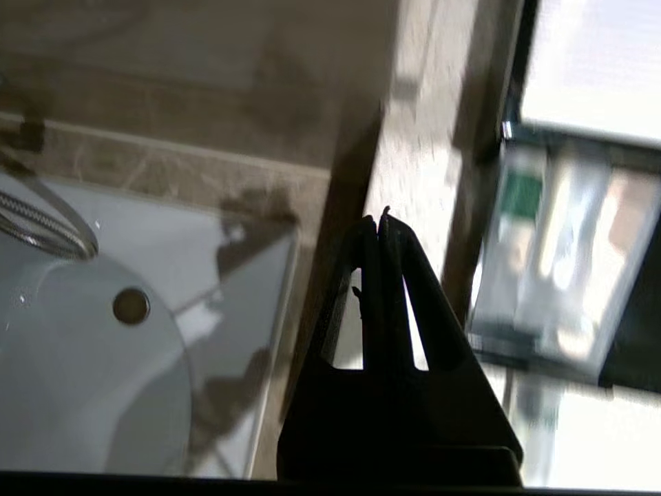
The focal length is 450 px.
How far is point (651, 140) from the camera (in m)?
0.260
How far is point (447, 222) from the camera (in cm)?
34.1
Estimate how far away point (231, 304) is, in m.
0.610
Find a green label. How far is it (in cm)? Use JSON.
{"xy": [522, 191], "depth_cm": 31.8}
